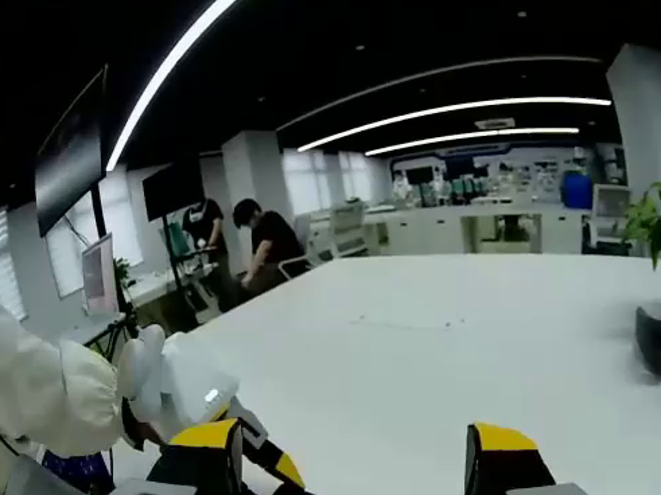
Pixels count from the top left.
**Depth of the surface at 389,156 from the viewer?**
205.1 inches

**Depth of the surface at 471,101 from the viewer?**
135.0 inches

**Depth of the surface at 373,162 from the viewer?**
206.0 inches

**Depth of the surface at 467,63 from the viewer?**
99.4 inches

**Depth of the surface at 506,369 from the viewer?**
13.1 inches

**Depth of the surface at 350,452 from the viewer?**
10.3 inches

